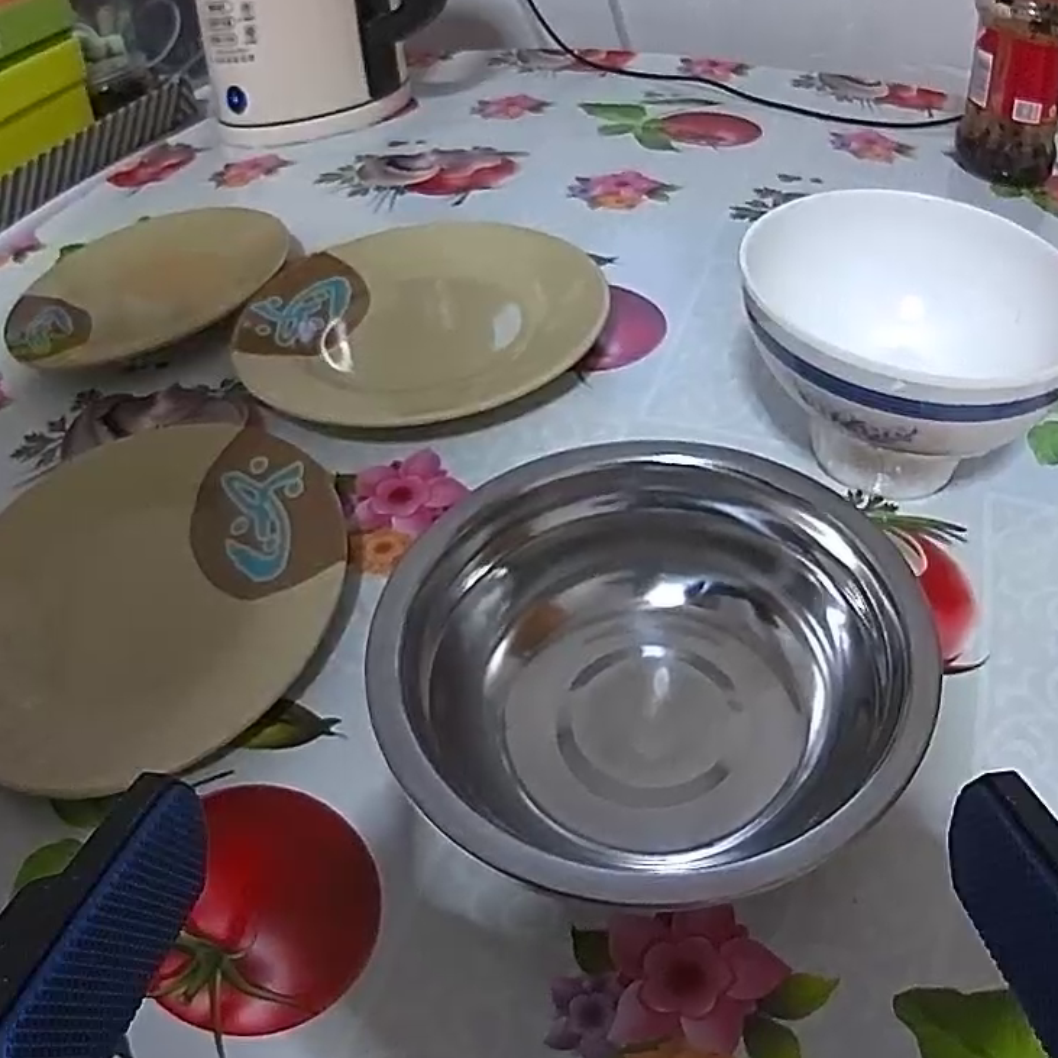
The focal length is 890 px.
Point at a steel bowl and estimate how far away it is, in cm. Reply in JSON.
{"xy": [649, 673], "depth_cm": 23.3}
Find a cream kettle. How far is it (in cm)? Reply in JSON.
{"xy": [303, 13], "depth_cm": 49.0}
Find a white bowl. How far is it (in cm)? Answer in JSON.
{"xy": [922, 326], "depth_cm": 28.6}
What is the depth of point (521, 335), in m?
0.339
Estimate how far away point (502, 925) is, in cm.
18.8
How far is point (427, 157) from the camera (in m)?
0.502
